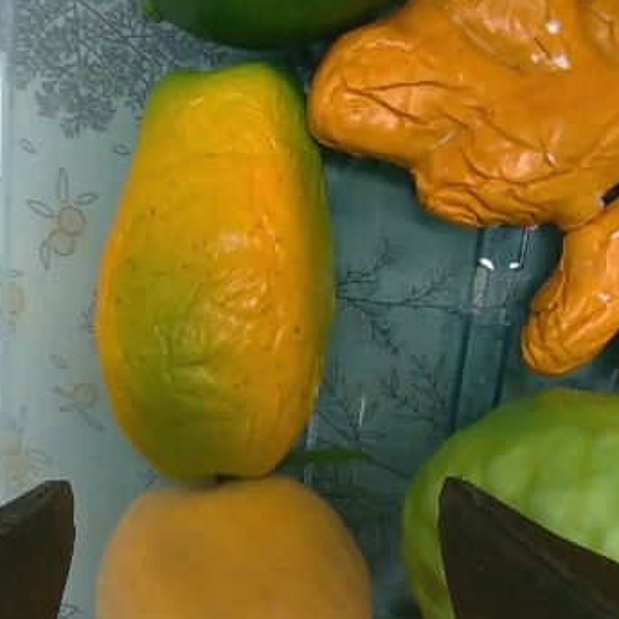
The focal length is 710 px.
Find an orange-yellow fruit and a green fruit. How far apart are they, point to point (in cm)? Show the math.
Orange-yellow fruit: pixel (234, 596), depth ≈ 17.1 cm
Green fruit: pixel (234, 6), depth ≈ 16.2 cm
Difference across the image ≈ 13.8 cm
Depth difference = 17.1 - 16.2 = 0.9 cm
Total distance = √(difference across the image² + depth difference²) = √(13.8² + 0.9²) = 13.8 cm
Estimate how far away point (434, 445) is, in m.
0.224
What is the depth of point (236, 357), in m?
0.163
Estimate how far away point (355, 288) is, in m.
0.218
